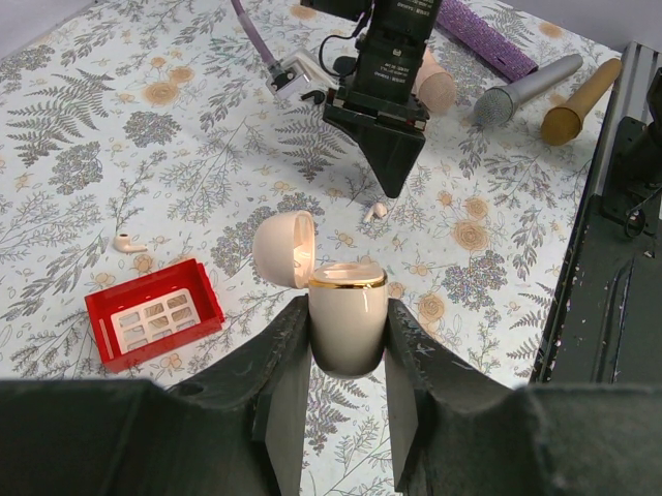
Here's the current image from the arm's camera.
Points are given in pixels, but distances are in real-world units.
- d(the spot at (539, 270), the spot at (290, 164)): 308 mm
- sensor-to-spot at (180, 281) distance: 426 mm
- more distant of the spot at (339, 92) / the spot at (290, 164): the spot at (290, 164)
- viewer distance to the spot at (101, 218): 464 mm
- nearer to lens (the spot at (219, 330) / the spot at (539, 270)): the spot at (219, 330)
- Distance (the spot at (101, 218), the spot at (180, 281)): 117 mm
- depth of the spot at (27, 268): 430 mm
